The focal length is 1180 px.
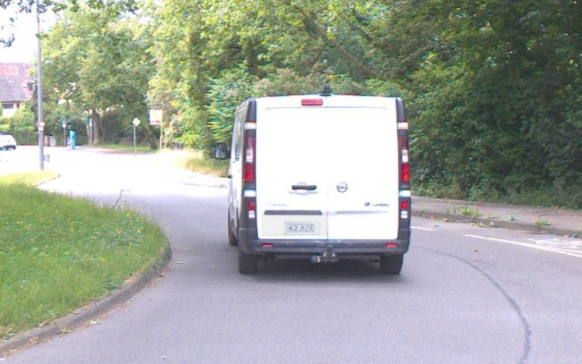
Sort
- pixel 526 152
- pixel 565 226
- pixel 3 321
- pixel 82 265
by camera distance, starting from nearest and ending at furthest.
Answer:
pixel 3 321, pixel 82 265, pixel 565 226, pixel 526 152

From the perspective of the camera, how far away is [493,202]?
78.7ft

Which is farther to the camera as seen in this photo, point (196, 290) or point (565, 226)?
point (565, 226)

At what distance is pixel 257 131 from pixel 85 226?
4.02 metres

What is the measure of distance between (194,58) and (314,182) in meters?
37.3

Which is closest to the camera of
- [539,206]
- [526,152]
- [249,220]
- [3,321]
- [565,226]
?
[3,321]

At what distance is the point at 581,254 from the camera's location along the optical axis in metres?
16.1

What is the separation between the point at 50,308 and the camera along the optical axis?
9455mm

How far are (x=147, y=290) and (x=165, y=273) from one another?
4.94 ft

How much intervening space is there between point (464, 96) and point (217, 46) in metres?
22.4

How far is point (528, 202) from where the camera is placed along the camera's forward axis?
2344 cm

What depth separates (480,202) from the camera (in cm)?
2497

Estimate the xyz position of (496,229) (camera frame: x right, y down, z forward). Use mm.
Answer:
(3385, 737, 20271)

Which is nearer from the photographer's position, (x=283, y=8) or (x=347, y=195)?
(x=347, y=195)

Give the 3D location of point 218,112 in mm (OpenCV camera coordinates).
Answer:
(-2849, -2607, 46278)

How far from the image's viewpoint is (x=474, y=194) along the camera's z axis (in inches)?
1051

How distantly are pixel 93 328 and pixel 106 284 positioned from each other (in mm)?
1318

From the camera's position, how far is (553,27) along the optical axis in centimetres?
2445

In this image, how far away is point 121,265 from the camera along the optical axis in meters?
11.8

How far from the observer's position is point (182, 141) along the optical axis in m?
71.9

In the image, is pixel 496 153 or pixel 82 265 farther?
pixel 496 153

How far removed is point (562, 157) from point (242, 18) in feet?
66.1

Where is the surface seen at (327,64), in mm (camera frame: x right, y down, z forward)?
(1226, -3830, 40612)
